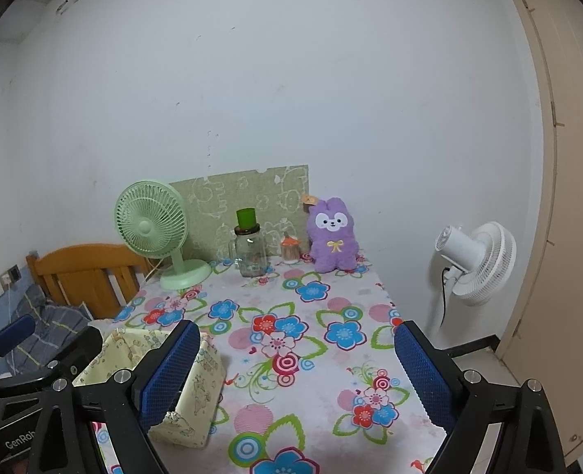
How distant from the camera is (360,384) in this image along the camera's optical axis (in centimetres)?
33.4

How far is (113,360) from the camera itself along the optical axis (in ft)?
1.03

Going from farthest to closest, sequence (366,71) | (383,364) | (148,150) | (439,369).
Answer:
1. (148,150)
2. (366,71)
3. (383,364)
4. (439,369)

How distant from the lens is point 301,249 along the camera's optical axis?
2.722ft

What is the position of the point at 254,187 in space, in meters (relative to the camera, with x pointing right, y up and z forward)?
(-0.113, 0.154, 0.769)

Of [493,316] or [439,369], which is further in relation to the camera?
[493,316]

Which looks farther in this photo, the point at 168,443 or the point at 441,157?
the point at 441,157

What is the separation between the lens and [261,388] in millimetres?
347

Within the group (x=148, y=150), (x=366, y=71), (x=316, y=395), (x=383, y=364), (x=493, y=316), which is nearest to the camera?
(x=316, y=395)

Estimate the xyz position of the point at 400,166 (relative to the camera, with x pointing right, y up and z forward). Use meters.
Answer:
(0.350, 0.232, 0.741)

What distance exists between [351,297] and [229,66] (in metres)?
0.75

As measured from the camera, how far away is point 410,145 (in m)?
0.71

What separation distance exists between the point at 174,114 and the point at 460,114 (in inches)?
38.03

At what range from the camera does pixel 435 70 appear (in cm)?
61.6

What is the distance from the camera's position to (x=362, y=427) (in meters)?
0.26

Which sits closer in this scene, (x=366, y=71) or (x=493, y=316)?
(x=366, y=71)

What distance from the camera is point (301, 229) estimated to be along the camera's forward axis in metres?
0.81

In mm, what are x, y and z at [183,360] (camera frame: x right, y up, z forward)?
(-45, -50, 87)

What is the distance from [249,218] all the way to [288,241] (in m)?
0.13

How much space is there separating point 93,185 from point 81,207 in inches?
4.93

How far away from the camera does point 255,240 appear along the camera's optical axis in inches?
26.98

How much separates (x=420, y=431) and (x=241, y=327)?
39.6 centimetres

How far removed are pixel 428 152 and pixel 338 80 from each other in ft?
1.23
